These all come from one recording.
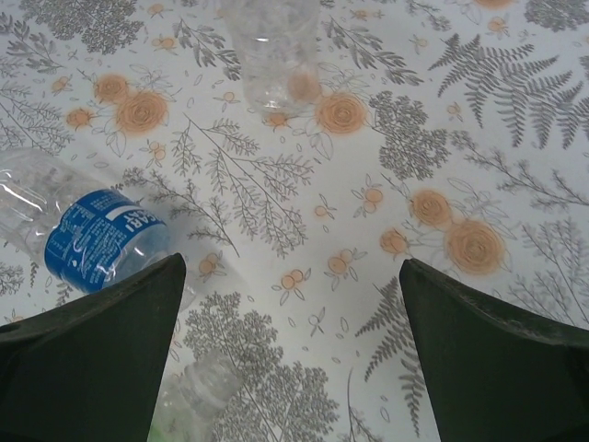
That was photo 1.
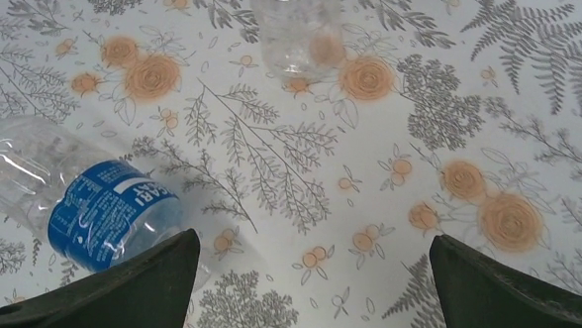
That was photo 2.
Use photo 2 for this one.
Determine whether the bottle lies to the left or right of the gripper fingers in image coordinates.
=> left
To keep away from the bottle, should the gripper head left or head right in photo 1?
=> right
